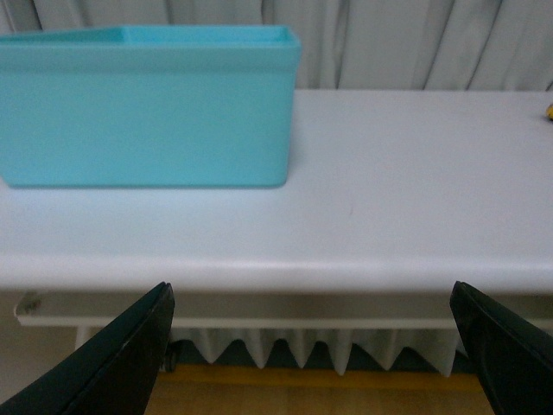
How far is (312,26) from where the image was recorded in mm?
562

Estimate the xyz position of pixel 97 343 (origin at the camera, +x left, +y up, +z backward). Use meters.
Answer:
(0.038, -0.028, -0.073)

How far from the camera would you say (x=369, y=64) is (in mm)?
589

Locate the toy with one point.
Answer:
(549, 111)

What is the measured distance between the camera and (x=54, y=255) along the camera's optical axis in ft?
0.780

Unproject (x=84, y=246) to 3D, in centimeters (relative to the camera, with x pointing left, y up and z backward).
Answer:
(13.8, -2.5, -24.6)

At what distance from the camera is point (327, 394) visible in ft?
2.836

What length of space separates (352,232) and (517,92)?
1.924 ft

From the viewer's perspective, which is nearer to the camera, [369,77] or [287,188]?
[287,188]

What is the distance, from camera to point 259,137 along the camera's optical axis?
284mm

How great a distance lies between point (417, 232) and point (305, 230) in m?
0.088

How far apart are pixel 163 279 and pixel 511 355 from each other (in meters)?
0.203

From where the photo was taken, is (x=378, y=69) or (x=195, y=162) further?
(x=378, y=69)

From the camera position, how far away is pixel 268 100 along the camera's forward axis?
0.871ft

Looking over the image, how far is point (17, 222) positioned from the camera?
26.7cm

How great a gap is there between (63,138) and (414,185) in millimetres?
317

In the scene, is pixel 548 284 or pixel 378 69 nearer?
pixel 548 284

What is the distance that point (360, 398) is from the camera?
859 mm
